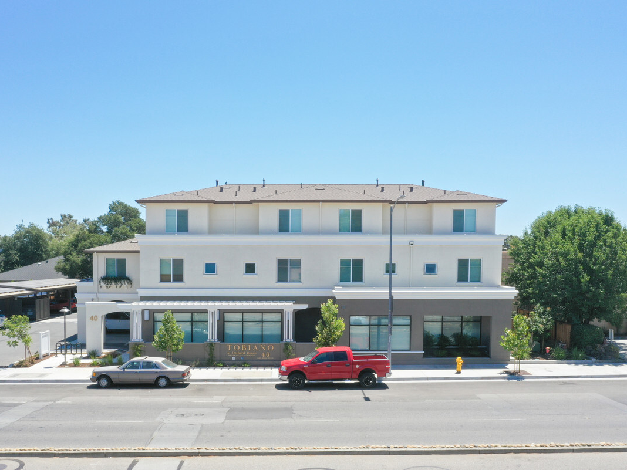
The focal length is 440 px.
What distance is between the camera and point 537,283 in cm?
3071

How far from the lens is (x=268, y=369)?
81.3 ft

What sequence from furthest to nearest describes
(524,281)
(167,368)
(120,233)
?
1. (120,233)
2. (524,281)
3. (167,368)

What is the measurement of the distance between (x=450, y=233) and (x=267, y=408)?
56.6 feet

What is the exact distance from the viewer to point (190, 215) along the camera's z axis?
2884cm

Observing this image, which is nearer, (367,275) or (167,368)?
(167,368)

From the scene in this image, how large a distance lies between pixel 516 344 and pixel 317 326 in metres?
10.9

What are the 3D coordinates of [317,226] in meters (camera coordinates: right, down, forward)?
(0.27, -0.54, 28.85)

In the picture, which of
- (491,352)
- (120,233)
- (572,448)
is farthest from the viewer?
(120,233)

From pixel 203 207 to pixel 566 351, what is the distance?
25388mm

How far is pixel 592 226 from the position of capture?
29.5 metres

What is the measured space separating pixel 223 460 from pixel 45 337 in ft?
66.3

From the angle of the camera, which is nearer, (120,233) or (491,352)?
(491,352)

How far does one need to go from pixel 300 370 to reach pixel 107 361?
11.4m

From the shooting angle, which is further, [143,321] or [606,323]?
[606,323]

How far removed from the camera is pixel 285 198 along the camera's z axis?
93.4ft

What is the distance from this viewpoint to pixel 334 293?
26.5 m

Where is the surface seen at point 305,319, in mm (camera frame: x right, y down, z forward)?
(-546, 5634, 29340)

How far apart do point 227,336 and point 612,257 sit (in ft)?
81.5

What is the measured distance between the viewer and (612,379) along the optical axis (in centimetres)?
2390

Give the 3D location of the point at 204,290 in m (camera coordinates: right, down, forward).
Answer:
(-6.93, 3.51, 27.79)

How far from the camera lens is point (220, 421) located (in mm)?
16255

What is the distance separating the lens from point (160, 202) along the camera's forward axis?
28.3 meters
